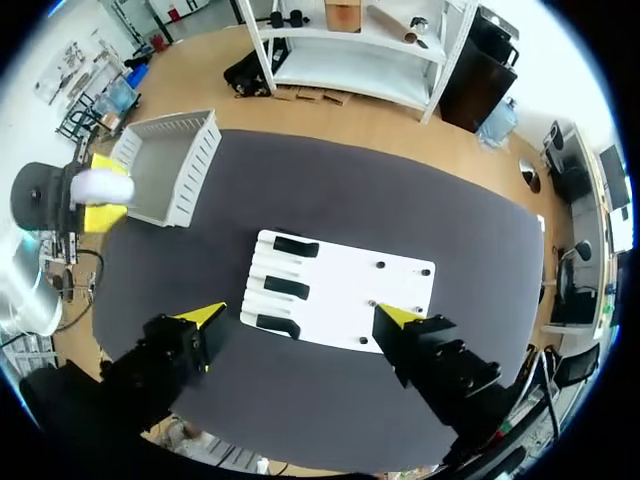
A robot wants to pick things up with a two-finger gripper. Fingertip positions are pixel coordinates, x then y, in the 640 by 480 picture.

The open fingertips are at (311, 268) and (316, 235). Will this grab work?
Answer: Yes

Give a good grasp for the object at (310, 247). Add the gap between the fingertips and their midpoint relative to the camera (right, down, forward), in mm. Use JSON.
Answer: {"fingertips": [[294, 262], [300, 235]], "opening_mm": 42, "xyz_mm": [-15, 23, 321]}

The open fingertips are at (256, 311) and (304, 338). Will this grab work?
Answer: Yes

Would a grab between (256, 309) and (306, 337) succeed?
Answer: Yes

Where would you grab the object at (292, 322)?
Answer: [[277, 335], [284, 309]]

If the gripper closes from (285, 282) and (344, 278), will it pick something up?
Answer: No

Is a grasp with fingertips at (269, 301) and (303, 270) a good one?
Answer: Yes

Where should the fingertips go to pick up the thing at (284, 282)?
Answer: [[285, 300], [292, 272]]

